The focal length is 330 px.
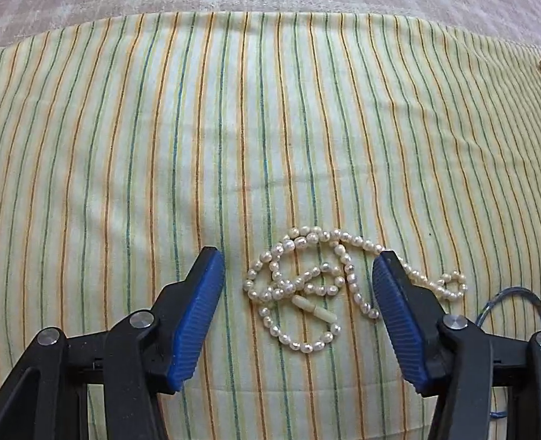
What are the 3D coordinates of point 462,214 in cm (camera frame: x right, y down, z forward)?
(9.3, 0.0, 14.3)

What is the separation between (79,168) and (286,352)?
109 millimetres

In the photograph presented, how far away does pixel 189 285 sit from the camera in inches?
3.92

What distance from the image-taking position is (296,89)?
0.147 metres

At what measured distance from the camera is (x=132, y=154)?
0.415 feet

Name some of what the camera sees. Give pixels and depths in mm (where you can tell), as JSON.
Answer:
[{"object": "striped cloth", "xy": [132, 156], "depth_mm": 126}, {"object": "white pearl necklace", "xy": [310, 290]}]

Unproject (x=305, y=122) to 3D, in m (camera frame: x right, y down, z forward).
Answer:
(0.016, -0.043, 0.143)

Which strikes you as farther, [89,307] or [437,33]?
[437,33]

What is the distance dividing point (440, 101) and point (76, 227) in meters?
0.191

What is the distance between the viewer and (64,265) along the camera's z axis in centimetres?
11.0

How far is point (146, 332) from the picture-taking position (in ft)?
0.254

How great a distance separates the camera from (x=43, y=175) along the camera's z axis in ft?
0.384

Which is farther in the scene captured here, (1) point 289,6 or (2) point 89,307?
(1) point 289,6

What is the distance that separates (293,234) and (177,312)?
0.187 ft

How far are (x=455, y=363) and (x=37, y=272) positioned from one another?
0.465 ft

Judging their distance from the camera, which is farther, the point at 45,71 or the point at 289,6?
the point at 289,6

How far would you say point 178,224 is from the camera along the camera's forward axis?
123 millimetres

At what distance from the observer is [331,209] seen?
133 mm
